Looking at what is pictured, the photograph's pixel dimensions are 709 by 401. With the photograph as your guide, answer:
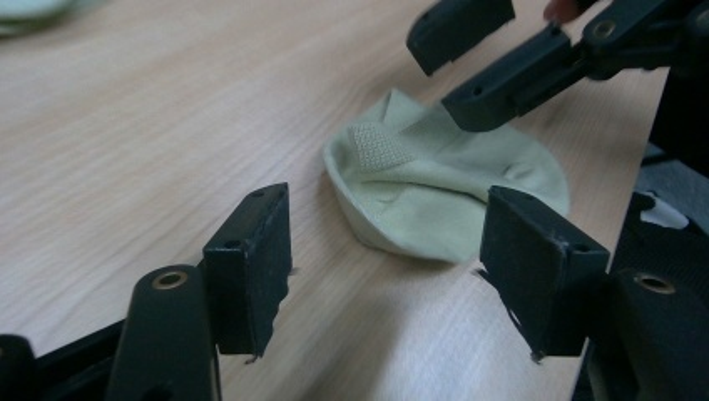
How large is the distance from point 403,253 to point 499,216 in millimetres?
47

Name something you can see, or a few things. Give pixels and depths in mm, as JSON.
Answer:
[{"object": "pale green sock", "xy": [443, 196], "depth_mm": 142}]

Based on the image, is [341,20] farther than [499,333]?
Yes

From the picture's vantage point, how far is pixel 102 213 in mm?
118

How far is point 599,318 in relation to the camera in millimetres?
67

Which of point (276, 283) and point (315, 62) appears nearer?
point (276, 283)

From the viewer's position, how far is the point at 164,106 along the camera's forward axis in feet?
0.480

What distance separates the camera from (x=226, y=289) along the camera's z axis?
0.069 metres

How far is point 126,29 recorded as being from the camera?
16.3 centimetres

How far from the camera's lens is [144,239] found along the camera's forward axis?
0.384ft

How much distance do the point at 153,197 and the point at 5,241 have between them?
0.040m

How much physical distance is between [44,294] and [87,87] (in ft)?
0.272

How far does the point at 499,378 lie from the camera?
4.80 inches

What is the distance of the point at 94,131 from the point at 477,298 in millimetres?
155

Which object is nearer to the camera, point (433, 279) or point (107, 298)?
point (107, 298)

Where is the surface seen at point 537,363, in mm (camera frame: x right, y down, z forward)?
(65, 58, 128)

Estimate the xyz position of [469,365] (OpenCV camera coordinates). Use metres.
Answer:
(0.039, 0.055, 0.122)

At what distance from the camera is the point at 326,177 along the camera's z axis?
0.485ft
